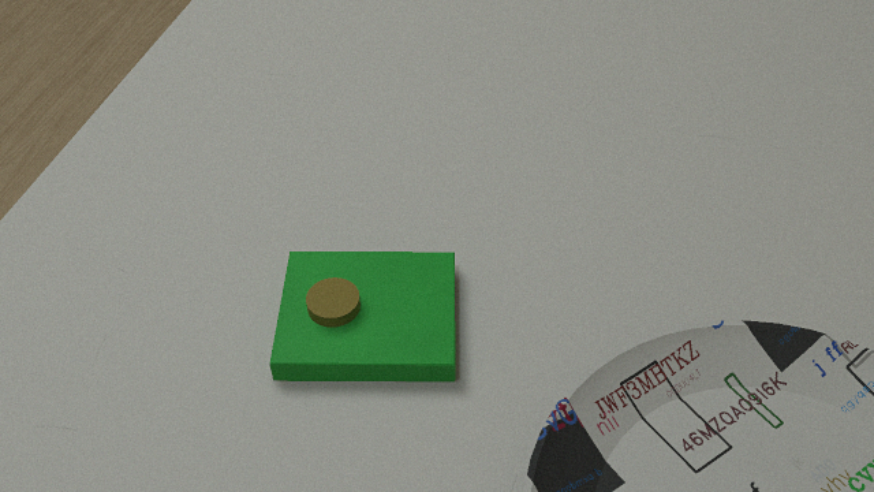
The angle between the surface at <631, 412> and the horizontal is 24 deg.
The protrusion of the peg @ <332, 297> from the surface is 7mm.
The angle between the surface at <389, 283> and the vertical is 90 deg.
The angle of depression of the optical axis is 46 deg.
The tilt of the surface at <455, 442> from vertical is 90 deg.
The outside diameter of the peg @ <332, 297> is 25mm.
